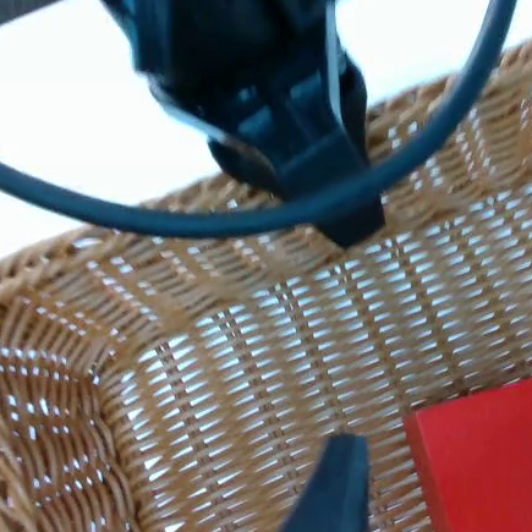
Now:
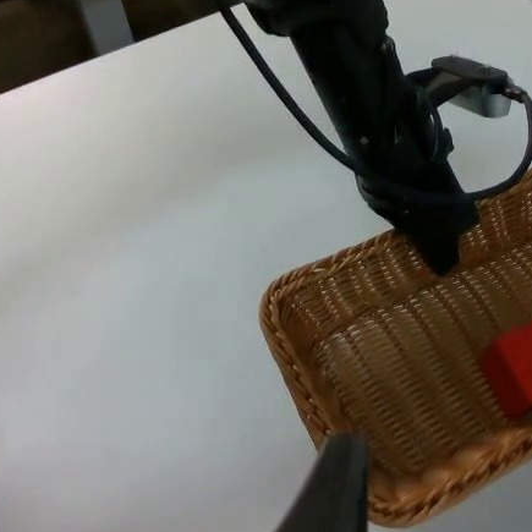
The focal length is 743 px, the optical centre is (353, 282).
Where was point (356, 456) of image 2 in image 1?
on the gripper
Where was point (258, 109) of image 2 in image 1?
hidden
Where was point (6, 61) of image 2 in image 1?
out of view
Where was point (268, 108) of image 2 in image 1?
hidden
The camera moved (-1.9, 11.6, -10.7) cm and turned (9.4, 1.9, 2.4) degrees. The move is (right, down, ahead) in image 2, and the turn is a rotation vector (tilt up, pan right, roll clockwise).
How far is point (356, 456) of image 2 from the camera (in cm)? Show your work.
Match in image 1: it moves with the camera, so can't triangulate
Depth by eye ≈ 10.5 cm
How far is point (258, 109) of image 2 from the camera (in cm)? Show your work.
Match in image 1: hidden, so can't triangulate
Depth by eye ≈ 73.6 cm
